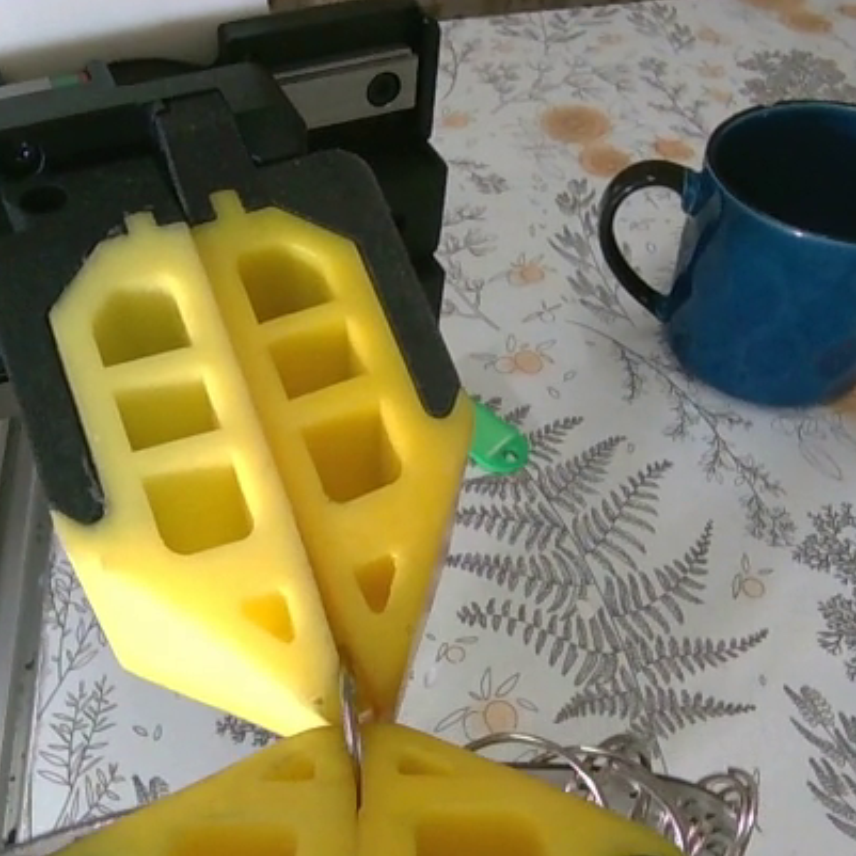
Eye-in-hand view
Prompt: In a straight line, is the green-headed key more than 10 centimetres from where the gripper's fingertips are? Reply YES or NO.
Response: YES

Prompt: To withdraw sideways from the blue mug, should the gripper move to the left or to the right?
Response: Left

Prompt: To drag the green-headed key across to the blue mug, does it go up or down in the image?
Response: Up

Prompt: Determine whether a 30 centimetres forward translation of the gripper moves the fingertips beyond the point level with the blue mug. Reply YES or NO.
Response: YES

